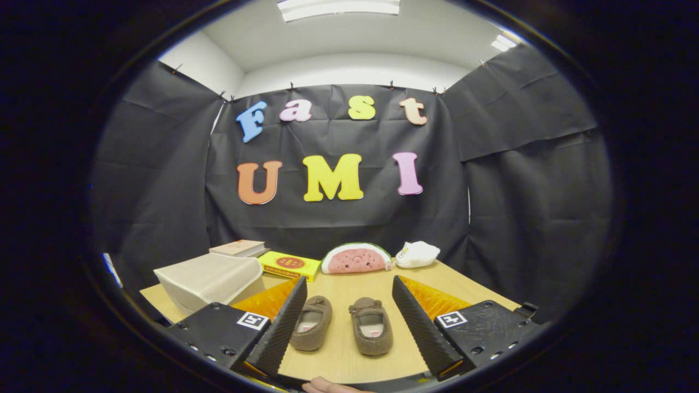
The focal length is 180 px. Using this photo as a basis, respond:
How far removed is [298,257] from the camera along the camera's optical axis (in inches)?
29.39

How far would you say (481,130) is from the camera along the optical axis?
82.5 centimetres

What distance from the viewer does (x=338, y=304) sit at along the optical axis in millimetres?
433

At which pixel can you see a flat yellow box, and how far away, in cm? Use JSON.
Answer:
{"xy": [290, 265], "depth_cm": 64.9}

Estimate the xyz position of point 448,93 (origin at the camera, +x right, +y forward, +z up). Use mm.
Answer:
(788, 1042, 1021)

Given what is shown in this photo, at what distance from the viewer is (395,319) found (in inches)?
13.26

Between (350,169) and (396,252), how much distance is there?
65.7 centimetres

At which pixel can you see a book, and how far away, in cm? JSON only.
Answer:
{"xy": [238, 248], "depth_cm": 64.4}

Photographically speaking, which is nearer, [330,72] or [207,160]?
[207,160]

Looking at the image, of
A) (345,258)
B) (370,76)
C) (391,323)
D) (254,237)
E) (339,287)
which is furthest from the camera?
(370,76)

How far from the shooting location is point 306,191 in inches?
41.09

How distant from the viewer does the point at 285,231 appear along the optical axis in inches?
39.40

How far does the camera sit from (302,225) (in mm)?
1012

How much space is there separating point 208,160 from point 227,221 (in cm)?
61.9

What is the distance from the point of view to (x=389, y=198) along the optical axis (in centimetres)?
103.9

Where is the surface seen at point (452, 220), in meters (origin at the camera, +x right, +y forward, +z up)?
(0.646, 1.021, -0.158)

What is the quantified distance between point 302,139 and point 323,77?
751mm

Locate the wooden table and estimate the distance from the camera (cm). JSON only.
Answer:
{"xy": [349, 283], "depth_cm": 59.8}

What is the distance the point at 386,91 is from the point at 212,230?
1.77 metres

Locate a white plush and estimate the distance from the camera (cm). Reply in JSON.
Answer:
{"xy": [418, 254], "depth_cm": 68.0}

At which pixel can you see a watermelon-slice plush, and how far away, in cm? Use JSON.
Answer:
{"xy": [355, 258], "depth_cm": 68.6}
